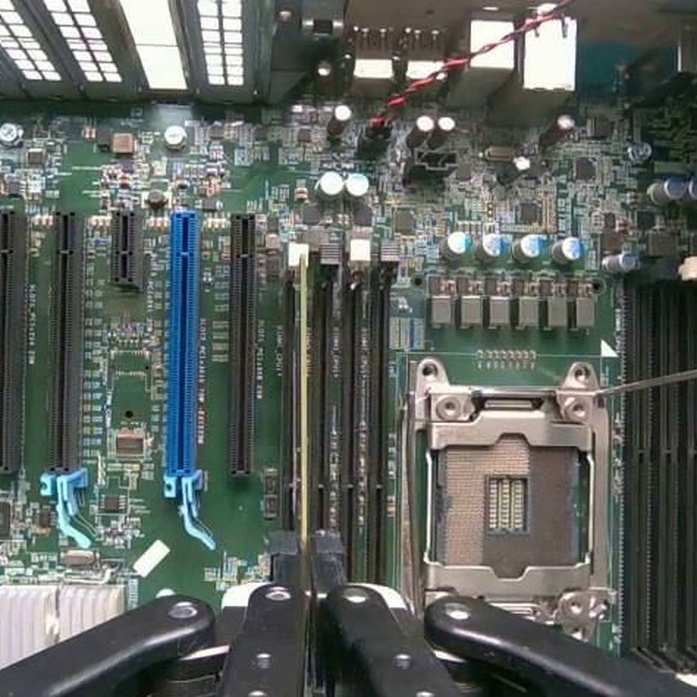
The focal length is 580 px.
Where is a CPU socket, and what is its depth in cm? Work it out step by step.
Position in the image: (517, 458)
Endpoints: (426, 500), (608, 494)
Apparent size = sqrt((608 - 426)**2 + (500 - 494)**2) = 182 px
Actual size ~ 6.7 cm
Depth = focal length * actual size / apparent size = 580 * 6.7 / 182 = 21.4 cm
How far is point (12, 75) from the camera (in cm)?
19.1
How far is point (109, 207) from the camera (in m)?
0.206
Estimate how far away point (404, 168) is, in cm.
20.8
